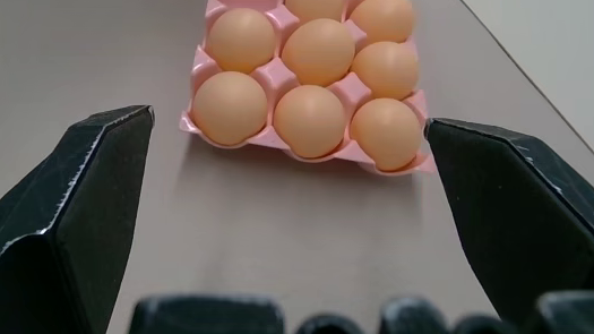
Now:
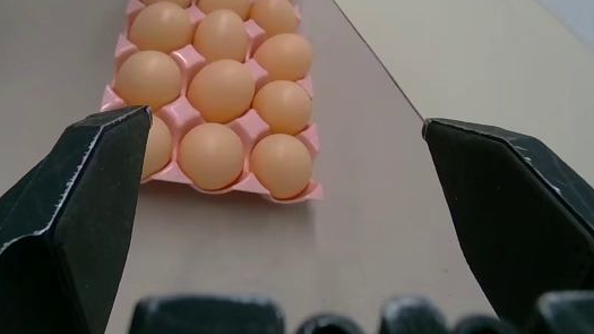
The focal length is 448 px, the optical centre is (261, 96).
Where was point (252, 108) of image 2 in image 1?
[352, 71]
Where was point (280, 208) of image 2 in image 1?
[384, 181]
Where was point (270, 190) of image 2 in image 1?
[375, 160]
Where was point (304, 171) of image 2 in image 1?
[413, 140]
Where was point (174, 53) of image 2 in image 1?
[266, 14]
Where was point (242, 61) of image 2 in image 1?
[340, 21]
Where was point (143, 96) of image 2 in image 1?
[236, 57]
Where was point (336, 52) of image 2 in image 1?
[439, 16]
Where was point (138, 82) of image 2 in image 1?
[231, 42]
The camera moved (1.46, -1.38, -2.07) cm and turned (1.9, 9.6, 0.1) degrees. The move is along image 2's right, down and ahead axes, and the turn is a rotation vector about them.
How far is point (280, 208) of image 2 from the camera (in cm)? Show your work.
Same point in image 1: (384, 181)
Lens distortion: small
Without the rotation = (384, 181) rotated by (-1.9, -9.6, -0.1) degrees = (307, 193)
Disparity in x = 307 - 280 = 27 px
Pixels from centre = 307 - 261 = 46 px
Depth = (focal length * move right - pixels from centre * move ahead) / disparity = (448 * 1.46 - 46 * (-2.07)) / 27 = (654.08 - (-95.22)) / 27 = 749.3 / 27 = 27.8 cm
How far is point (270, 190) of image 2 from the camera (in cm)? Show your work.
Same point in image 1: (375, 160)
Lens distortion: small
Without the rotation = (375, 160) rotated by (-1.9, -9.6, -0.1) degrees = (298, 173)
Disparity in x = 298 - 270 = 28 px
Pixels from centre = 298 - 261 = 37 px
Depth = (focal length * move right - pixels from centre * move ahead) / disparity = (448 * 1.46 - 37 * (-2.07)) / 28 = (654.08 - (-76.59)) / 28 = 730.67 / 28 = 26.1 cm
